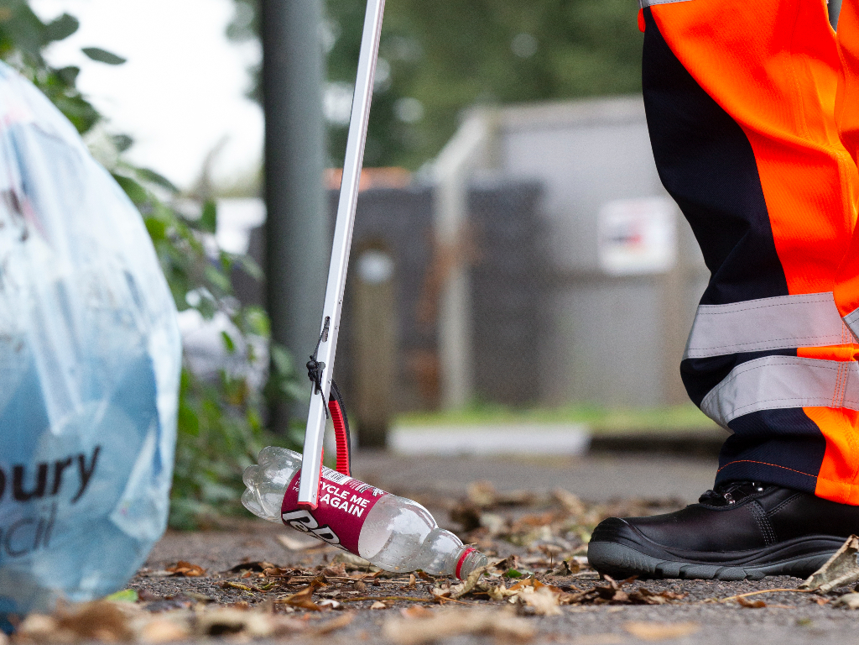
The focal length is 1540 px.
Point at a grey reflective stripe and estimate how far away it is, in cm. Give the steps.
Location: (767, 326)
Endpoints: (689, 334), (839, 317)
Apparent span = √((839 - 689)² + (334 - 317)²) = 151 px
Real span ≈ 13.5 cm
Distance = focal length × real span / apparent span = 1540 × 13.5 / 151 = 137.7 cm
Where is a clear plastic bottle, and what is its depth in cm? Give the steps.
Location: (377, 529)
Endpoints: (245, 470), (484, 565)
Apparent span = √((484 - 245)² + (565 - 470)²) = 257 px
Real span ≈ 22.9 cm
Distance = focal length × real span / apparent span = 1540 × 22.9 / 257 = 137.2 cm
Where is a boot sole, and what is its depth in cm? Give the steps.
Location: (692, 571)
Endpoints: (587, 561), (819, 568)
Apparent span = √((819 - 587)² + (568 - 561)²) = 232 px
Real span ≈ 20.1 cm
Distance = focal length × real span / apparent span = 1540 × 20.1 / 232 = 133.4 cm
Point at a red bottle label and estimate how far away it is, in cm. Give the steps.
Location: (332, 509)
Endpoints: (281, 511), (387, 494)
Apparent span = √((387 - 281)² + (511 - 494)²) = 107 px
Real span ≈ 9.0 cm
Distance = focal length × real span / apparent span = 1540 × 9.0 / 107 = 129.5 cm
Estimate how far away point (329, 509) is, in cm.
129.7
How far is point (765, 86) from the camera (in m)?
1.392
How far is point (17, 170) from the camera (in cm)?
113.9
